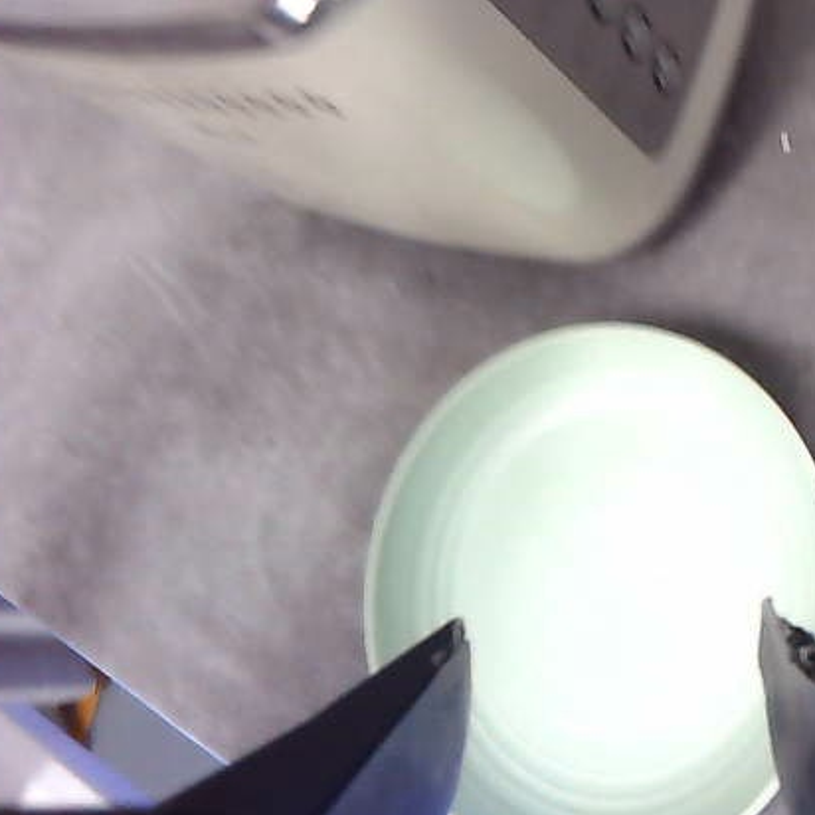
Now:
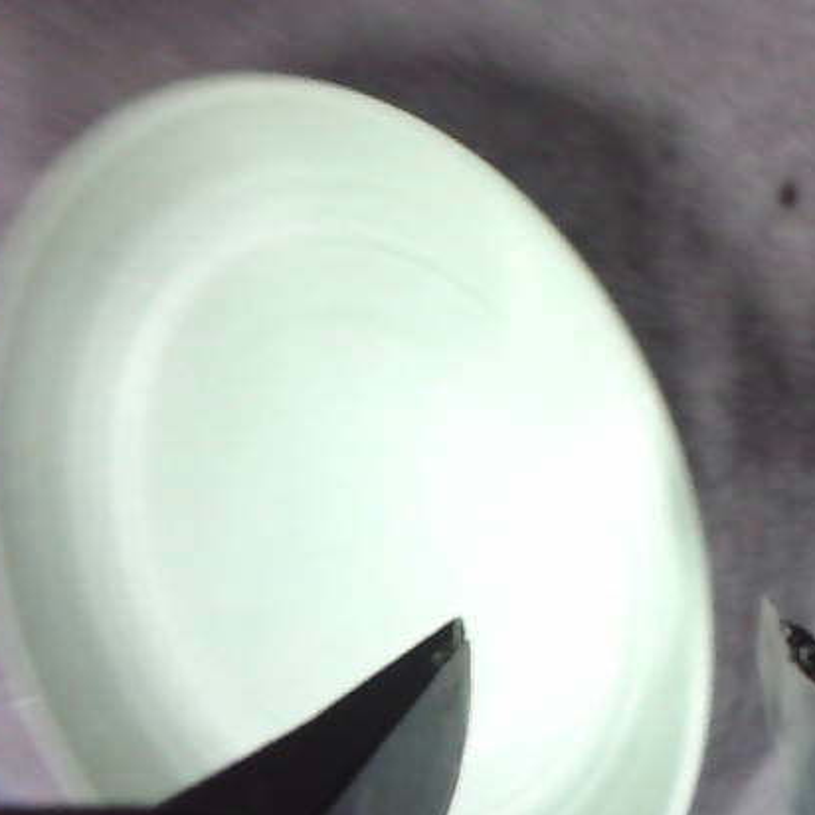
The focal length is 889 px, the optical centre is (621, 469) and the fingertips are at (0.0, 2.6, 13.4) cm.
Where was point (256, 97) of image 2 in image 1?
[571, 339]
